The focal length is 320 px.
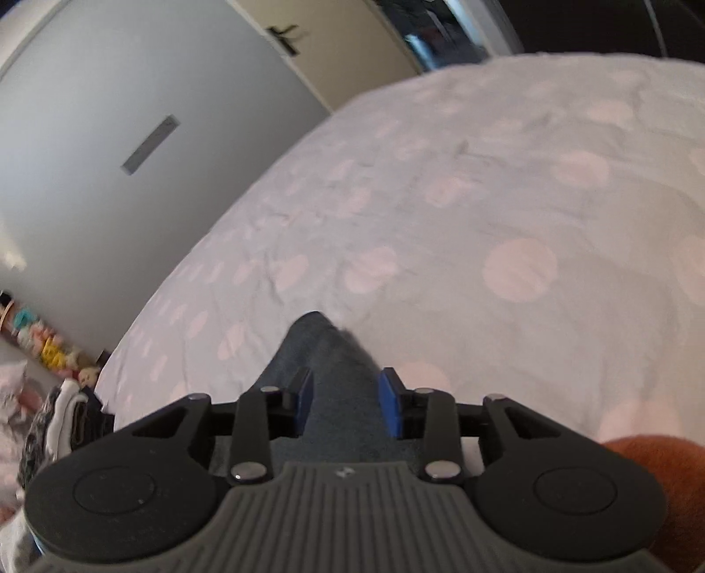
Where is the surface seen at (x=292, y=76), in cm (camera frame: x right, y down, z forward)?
(-34.0, -137.3, 172.3)

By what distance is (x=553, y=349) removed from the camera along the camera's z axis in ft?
0.69

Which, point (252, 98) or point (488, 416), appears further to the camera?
point (252, 98)

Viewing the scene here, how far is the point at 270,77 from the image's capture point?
1687 mm

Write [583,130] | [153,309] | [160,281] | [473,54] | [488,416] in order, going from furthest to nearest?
[473,54]
[160,281]
[153,309]
[583,130]
[488,416]

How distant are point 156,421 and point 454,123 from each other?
63.4 centimetres

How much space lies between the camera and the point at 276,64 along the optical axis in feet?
5.43

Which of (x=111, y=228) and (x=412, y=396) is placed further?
(x=111, y=228)

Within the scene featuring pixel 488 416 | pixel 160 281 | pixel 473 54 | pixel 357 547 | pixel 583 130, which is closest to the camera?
pixel 357 547

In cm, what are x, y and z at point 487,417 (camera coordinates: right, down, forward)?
(3.8, 3.3, 8.1)

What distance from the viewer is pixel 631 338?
0.17 m

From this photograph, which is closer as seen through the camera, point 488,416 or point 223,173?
point 488,416

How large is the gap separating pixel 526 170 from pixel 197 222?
196.0 centimetres

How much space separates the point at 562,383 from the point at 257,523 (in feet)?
0.73

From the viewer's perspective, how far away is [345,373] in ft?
0.79

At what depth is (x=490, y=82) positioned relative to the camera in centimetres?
57.1

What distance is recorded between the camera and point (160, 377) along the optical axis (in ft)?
2.05

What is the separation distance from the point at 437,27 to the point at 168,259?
375.3 centimetres

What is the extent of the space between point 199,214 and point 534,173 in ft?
6.43

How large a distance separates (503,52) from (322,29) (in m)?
1.12

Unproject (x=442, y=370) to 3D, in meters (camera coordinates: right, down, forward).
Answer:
(0.078, 0.061, 0.263)

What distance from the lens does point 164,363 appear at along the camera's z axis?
0.66 m

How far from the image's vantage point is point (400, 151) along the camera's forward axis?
0.58m
